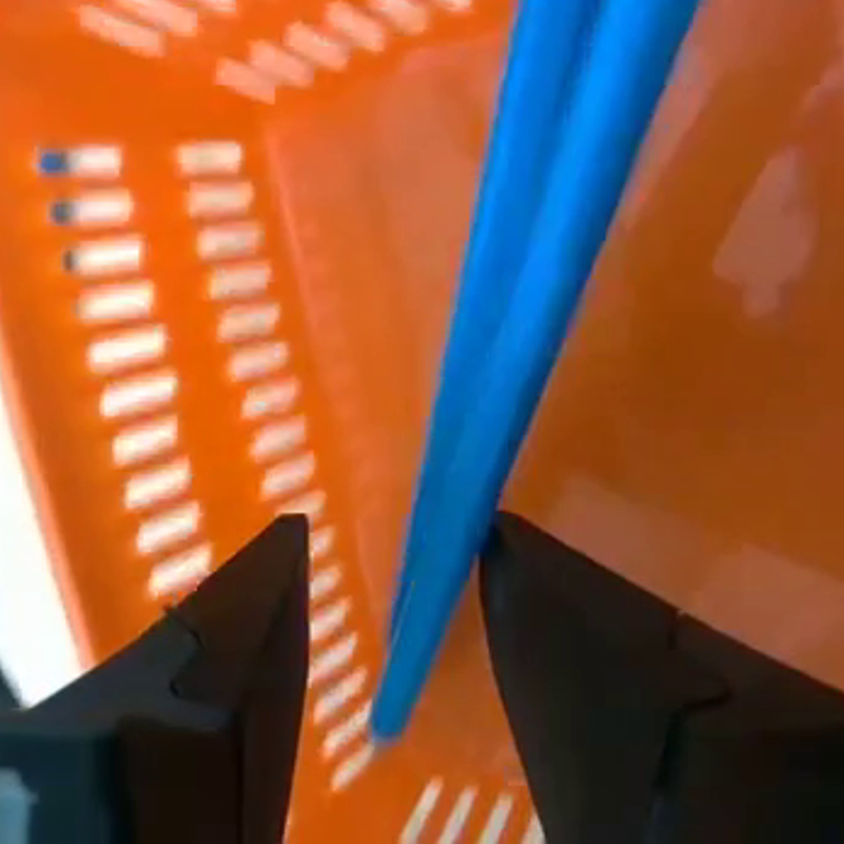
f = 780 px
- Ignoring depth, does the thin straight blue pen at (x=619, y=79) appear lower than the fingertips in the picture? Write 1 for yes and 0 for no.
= 0
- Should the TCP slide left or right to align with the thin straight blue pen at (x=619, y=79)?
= right
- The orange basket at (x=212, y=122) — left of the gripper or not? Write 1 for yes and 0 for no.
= 1
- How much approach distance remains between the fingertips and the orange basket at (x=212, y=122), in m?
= 0.047
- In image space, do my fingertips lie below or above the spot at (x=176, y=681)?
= above
